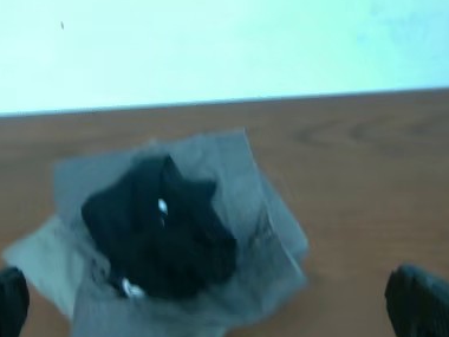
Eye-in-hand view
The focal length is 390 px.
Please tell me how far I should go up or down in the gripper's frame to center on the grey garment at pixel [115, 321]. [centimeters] Down 24.7 cm.
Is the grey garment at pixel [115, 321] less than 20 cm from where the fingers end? No.
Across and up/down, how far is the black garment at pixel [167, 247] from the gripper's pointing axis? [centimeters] Left 4.3 cm and down 19.5 cm.
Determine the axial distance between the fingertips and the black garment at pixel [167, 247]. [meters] ~0.243 m.
